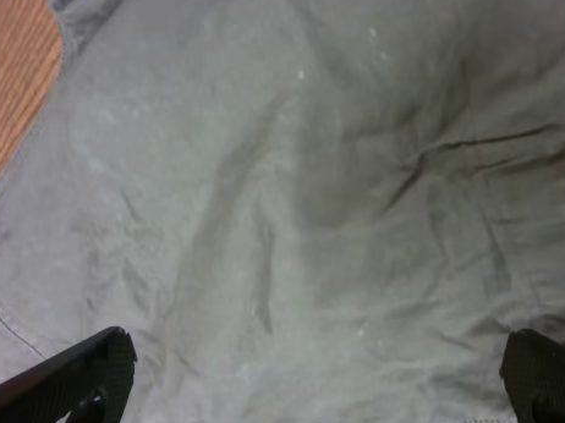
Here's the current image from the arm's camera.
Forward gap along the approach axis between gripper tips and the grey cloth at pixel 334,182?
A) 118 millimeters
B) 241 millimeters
A)

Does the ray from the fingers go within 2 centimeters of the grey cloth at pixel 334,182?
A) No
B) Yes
B)

